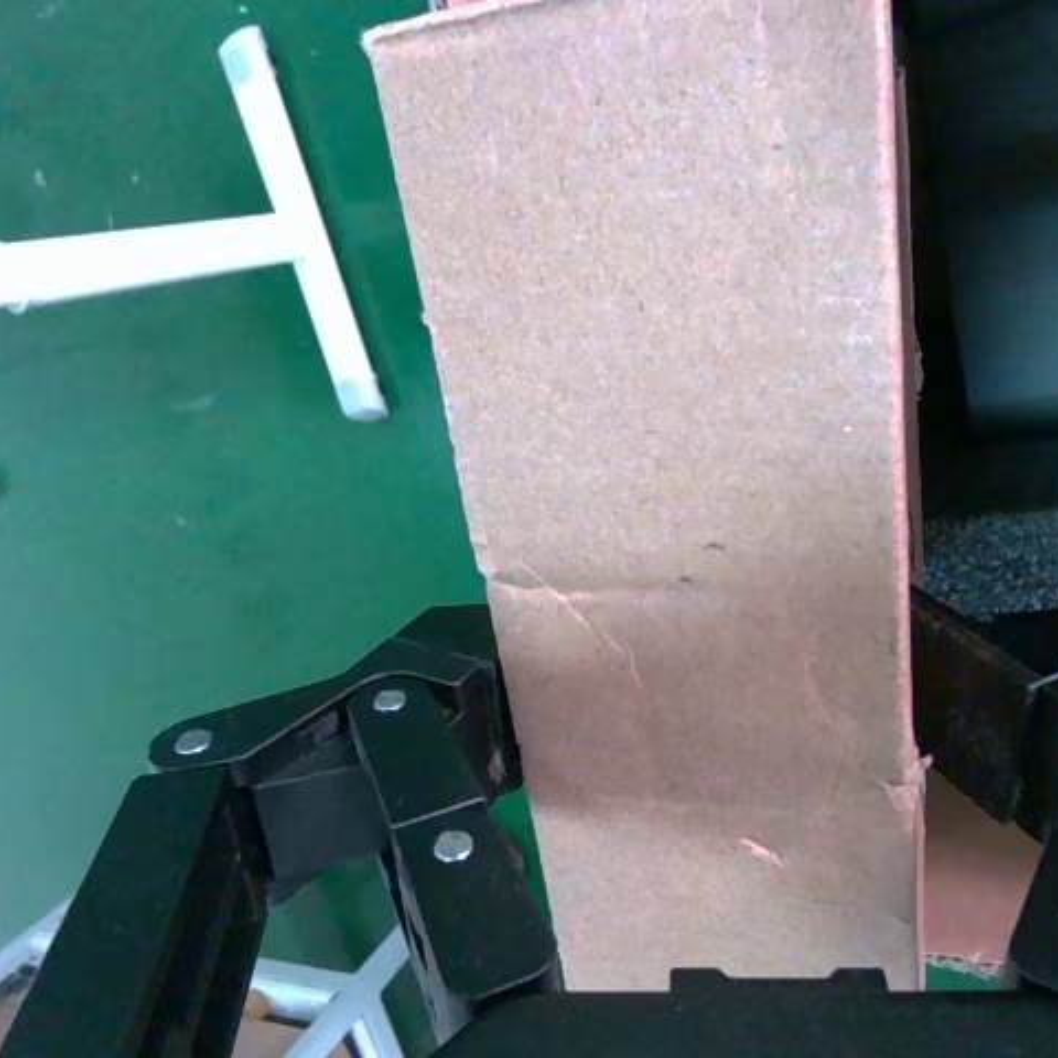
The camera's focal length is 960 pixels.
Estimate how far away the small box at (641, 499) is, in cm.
12.3
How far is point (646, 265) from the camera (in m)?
0.111
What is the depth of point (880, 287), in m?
0.106
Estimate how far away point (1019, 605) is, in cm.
36.5
